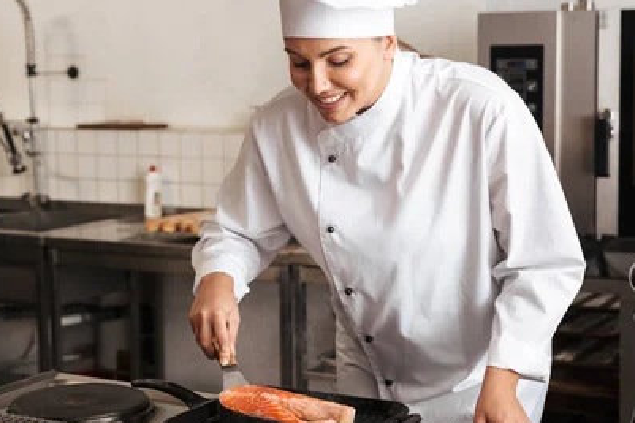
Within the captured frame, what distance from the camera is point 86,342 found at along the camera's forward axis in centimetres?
468

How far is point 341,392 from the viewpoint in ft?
8.23

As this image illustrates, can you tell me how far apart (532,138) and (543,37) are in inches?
53.0

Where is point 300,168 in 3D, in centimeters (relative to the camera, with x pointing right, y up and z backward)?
(-3, 8, -237)

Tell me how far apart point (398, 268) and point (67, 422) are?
0.72 metres

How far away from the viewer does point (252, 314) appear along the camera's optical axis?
4.44 m

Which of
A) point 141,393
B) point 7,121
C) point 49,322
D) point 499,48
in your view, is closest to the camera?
point 141,393

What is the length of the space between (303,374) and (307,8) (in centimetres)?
192

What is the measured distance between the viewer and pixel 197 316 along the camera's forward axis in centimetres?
220

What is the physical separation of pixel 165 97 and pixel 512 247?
281 cm

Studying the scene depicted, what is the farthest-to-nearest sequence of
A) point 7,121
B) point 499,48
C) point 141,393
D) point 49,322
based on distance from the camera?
point 7,121 > point 49,322 > point 499,48 > point 141,393

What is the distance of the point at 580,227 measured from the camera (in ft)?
11.5

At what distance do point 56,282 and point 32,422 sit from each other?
244cm

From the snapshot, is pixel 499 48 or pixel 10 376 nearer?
pixel 499 48

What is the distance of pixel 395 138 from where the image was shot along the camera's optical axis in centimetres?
229

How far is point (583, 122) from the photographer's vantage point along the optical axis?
3.46m

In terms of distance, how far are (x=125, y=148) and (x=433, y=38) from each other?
138 centimetres

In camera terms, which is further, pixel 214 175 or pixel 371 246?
pixel 214 175

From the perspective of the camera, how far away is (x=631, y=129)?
11.2 feet

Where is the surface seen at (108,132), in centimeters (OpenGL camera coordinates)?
(-82, 31, -474)

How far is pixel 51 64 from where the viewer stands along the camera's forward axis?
4.93m

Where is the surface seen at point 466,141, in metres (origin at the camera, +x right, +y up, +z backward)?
(0.27, 0.13, -2.21)

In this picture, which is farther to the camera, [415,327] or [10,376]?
[10,376]
